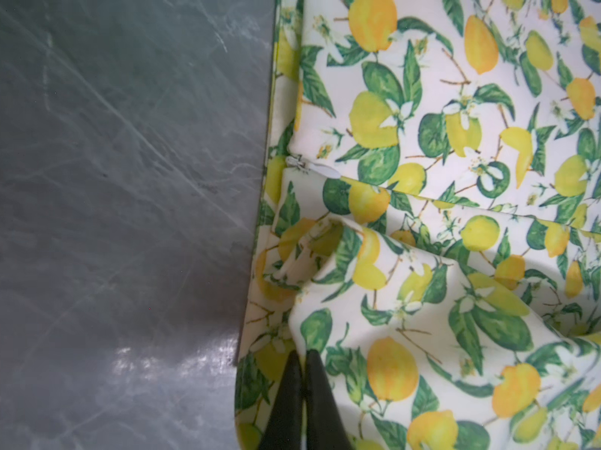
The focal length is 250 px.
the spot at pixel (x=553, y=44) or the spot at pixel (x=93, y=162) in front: the spot at pixel (x=93, y=162)
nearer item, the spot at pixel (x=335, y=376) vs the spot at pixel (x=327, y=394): the spot at pixel (x=327, y=394)
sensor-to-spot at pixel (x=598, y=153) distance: 15.2cm
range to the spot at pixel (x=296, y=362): 8.5cm
